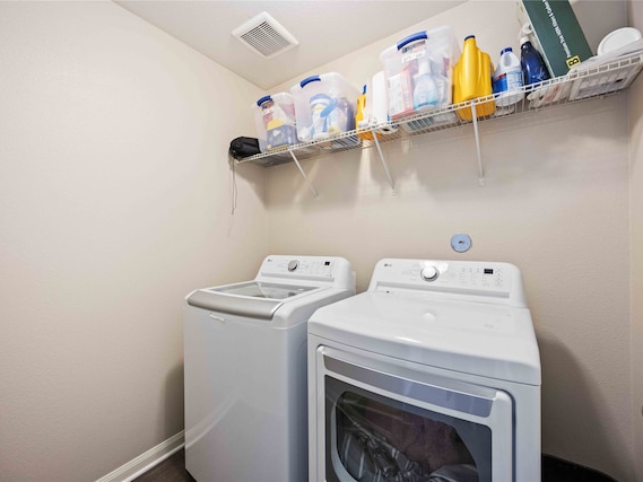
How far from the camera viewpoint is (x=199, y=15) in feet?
4.94

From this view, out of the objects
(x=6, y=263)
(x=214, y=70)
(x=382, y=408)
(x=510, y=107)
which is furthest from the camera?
(x=214, y=70)

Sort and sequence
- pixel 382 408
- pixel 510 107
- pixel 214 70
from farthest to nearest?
pixel 214 70 → pixel 510 107 → pixel 382 408

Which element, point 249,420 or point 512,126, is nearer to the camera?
point 249,420

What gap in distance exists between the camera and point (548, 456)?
1286 mm

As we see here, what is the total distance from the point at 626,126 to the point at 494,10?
33.1 inches

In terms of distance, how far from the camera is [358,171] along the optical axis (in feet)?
6.04

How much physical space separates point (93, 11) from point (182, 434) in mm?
2332

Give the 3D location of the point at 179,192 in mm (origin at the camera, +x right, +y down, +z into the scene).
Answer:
(-870, -296, 1665)

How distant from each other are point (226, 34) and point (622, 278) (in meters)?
2.37

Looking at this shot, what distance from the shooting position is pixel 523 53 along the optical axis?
1.16 meters

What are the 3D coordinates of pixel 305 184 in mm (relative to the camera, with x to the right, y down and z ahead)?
(-123, -428, 2081)

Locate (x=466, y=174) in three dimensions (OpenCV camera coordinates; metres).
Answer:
(0.78, -0.36, 1.49)

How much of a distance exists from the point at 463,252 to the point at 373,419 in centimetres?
97

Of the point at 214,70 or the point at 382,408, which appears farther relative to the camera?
the point at 214,70

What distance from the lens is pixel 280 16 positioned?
1520 mm

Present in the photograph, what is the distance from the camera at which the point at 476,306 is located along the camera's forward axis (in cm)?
111

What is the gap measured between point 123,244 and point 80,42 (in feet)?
3.19

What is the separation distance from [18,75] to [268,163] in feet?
4.34

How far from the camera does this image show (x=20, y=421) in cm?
112

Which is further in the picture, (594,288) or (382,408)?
(594,288)

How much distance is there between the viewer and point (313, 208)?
6.69 feet

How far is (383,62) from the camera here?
1.36 metres
